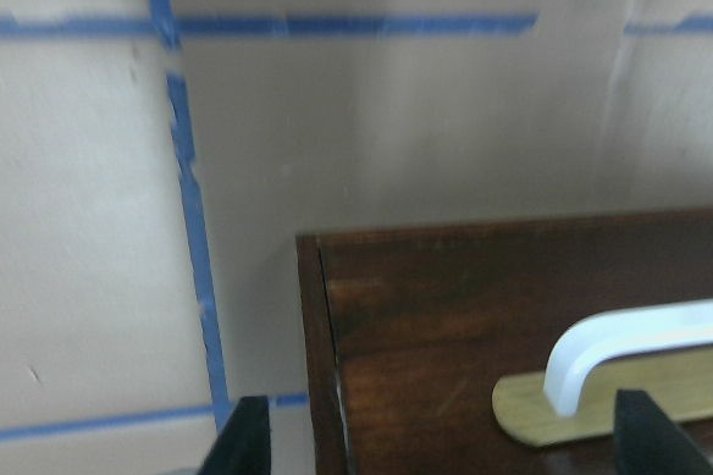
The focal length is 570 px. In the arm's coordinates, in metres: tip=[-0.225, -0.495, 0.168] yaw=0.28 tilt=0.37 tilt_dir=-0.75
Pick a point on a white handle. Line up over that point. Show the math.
White handle: pixel (650, 329)
Where the gripper would land: (355, 182)
Offset right in the image ~ 0.093 m
Offset up in the image ~ -0.015 m
Image right, in the arm's axes = (cos(yaw), sin(yaw)) = (cos(0.28), sin(0.28)) = (0.961, 0.276)
Image up, in the arm's axes = (-sin(yaw), cos(yaw)) = (-0.276, 0.961)
Move = offset right * image right + offset up * image up = 0.093 * (0.961, 0.276) + (-0.015) * (-0.276, 0.961) = (0.094, 0.011) m
Target = tip + move = (-0.225, -0.495) + (0.094, 0.011) = (-0.131, -0.484) m
Distance to move = sqrt(0.094**2 + 0.011**2) = 0.095 m
Lined up before the move (within 0.02 m)? 0.095 >= 0.02, so no
